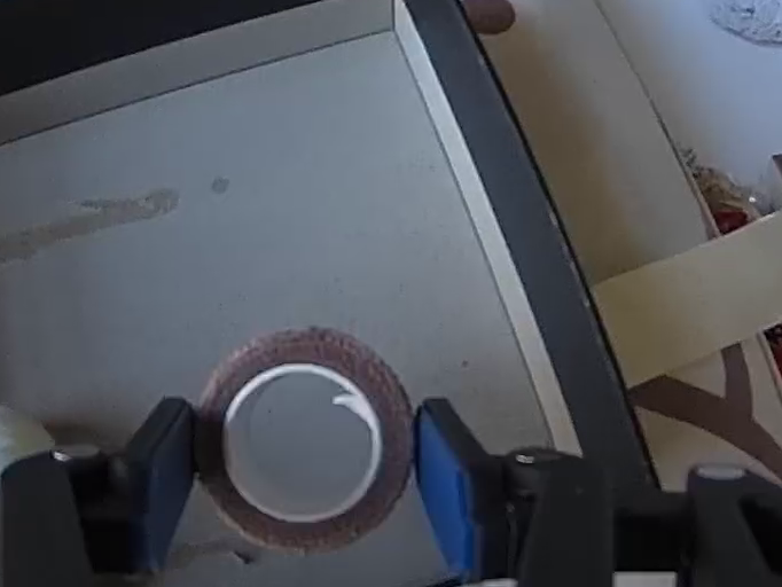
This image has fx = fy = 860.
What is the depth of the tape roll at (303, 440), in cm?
14.0
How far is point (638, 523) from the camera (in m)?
0.09
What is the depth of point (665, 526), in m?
0.08
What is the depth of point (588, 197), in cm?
26.0
